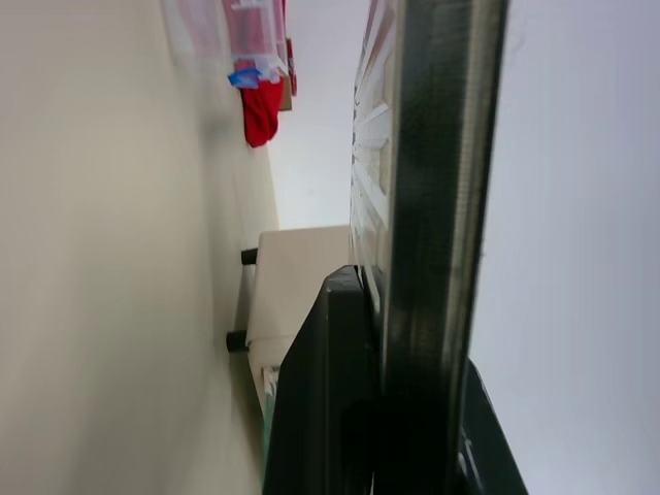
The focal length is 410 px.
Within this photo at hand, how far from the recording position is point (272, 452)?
59 millimetres

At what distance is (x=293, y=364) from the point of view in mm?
64

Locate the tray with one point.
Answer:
(433,207)
